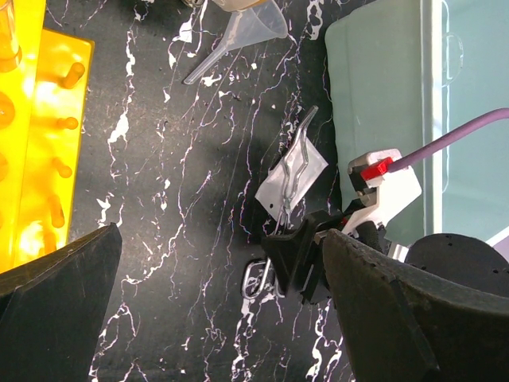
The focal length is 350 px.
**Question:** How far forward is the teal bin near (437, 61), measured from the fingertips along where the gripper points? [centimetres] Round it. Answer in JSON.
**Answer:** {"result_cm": 18}

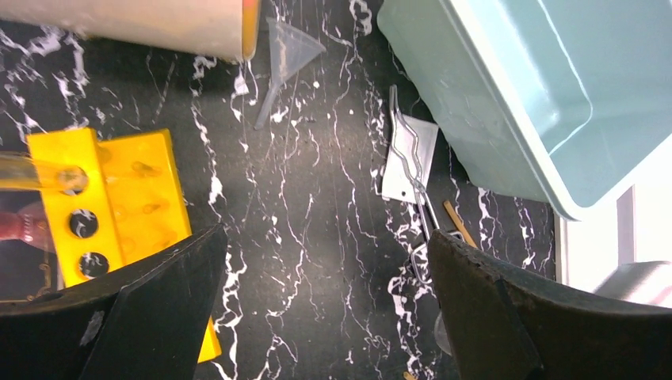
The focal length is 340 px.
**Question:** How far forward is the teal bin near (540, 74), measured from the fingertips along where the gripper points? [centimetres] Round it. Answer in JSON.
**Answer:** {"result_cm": 32}

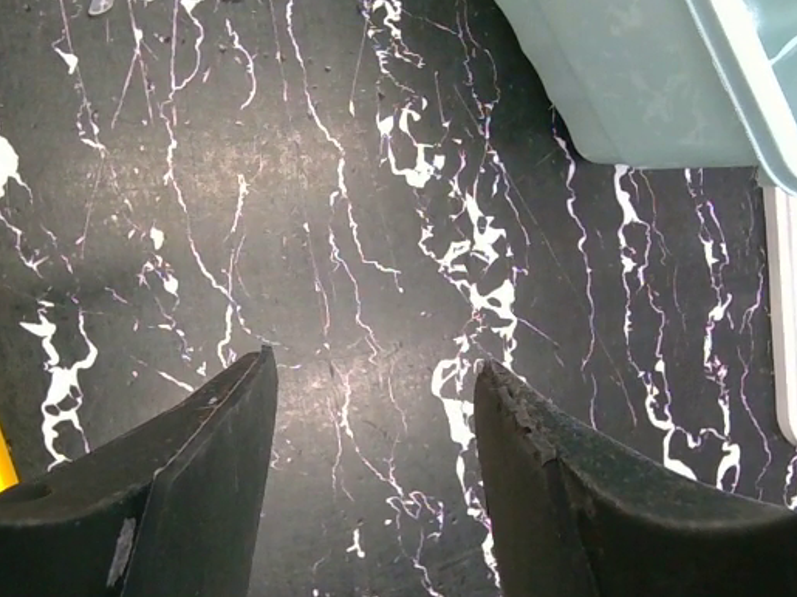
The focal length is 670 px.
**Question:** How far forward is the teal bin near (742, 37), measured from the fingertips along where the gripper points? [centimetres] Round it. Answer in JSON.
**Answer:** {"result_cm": 13}

